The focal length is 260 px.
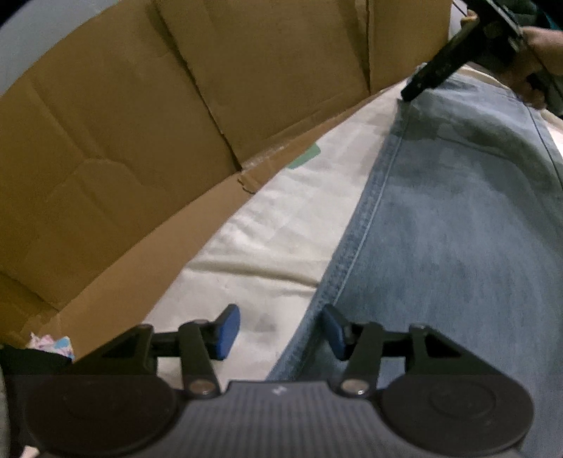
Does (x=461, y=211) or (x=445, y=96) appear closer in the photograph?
(x=461, y=211)

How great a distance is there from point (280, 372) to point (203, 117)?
0.219 m

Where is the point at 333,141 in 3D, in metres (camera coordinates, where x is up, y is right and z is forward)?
(0.104, 0.053, 0.231)

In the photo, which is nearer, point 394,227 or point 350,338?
point 350,338

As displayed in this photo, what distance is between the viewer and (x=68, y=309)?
0.768ft

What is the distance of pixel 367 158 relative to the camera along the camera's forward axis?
0.209 metres

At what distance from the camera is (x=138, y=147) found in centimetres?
19.9

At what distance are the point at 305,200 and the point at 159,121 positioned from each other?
14.7cm

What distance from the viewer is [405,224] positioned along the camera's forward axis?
16.5cm

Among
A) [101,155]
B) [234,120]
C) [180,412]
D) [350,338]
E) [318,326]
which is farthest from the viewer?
[234,120]

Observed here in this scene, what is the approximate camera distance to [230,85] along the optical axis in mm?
204

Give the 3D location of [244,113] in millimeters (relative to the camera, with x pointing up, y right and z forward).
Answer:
(135, -33, 231)

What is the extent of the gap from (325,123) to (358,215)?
163 millimetres

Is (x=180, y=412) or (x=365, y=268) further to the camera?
(x=365, y=268)

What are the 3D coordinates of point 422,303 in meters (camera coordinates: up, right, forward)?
(-0.030, 0.084, 0.134)

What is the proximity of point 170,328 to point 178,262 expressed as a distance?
0.257ft

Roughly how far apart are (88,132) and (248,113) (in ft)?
0.505

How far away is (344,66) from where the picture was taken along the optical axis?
0.796 ft

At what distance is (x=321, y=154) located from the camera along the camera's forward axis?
22.4cm

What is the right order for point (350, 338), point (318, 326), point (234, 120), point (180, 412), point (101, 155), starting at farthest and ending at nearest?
point (234, 120) → point (101, 155) → point (318, 326) → point (350, 338) → point (180, 412)

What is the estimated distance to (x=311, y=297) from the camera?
6.10 inches

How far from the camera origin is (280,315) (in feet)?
0.504

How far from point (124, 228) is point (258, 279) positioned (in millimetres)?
170
